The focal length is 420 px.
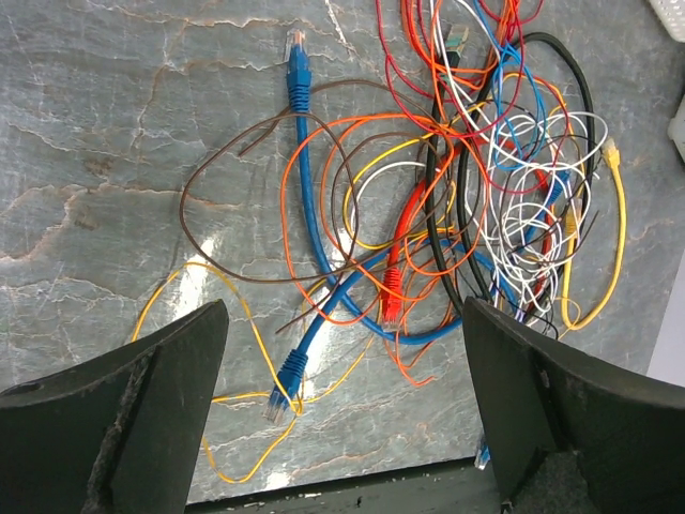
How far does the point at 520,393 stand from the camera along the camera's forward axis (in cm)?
9.9

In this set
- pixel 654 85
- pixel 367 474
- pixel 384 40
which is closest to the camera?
pixel 384 40

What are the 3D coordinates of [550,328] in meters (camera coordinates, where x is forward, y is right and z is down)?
(0.464, 0.225, 0.078)

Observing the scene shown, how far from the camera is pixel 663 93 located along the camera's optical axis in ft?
1.719

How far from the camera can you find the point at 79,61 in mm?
182

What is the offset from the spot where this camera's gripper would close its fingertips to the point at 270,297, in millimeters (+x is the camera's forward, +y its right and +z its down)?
(109, -47, 5)

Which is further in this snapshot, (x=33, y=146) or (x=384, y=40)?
(x=384, y=40)

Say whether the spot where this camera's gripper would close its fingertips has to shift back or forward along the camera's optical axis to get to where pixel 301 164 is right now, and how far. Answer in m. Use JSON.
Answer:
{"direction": "forward", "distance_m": 0.095}

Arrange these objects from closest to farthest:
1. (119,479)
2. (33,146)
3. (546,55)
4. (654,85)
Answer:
(119,479) < (33,146) < (546,55) < (654,85)

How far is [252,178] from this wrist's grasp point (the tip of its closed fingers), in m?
0.122

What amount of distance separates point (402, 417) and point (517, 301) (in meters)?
0.150

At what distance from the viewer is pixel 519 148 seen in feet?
1.163

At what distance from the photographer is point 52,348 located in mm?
197

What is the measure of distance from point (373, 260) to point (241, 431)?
0.459 ft

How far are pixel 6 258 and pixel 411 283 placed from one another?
24.4 centimetres

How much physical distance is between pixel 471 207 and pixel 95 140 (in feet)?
0.864

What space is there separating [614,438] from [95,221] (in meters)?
0.214

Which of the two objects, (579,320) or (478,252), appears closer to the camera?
(478,252)

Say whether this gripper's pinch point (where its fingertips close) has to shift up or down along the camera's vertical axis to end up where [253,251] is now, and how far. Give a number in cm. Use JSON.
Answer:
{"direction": "up", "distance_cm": 2.3}

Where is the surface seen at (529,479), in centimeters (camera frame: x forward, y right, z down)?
(9.5, 4.1, 5.0)

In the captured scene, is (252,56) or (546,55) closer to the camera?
(252,56)

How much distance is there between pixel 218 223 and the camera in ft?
0.760

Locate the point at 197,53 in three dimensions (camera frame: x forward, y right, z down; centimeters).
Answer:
(20.9, -7.6, -10.3)

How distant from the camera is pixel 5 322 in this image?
0.185 meters

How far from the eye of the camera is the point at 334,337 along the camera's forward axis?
29.3 centimetres

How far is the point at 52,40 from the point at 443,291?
0.962ft

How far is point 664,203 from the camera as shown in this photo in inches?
23.36
